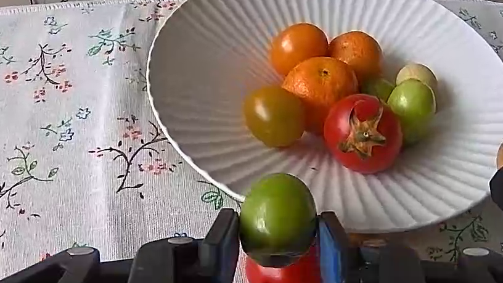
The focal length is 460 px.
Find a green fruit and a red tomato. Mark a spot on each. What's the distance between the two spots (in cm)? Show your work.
Green fruit: at (412, 102), depth ≈ 22.7 cm
Red tomato: at (363, 135), depth ≈ 20.2 cm
Offset across the image ≈ 3.4 cm
Depth offset = 22.7 − 20.2 = 2.5 cm
Distance = √(offset across the image² + depth offset²) = √(3.4² + 2.5²) = 4.2 cm
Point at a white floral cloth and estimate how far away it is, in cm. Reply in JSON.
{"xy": [18, 143], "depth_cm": 23.8}
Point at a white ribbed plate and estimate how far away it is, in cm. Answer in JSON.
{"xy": [209, 52], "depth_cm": 26.6}
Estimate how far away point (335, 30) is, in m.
0.306
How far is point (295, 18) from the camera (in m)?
0.305
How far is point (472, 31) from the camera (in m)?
0.284
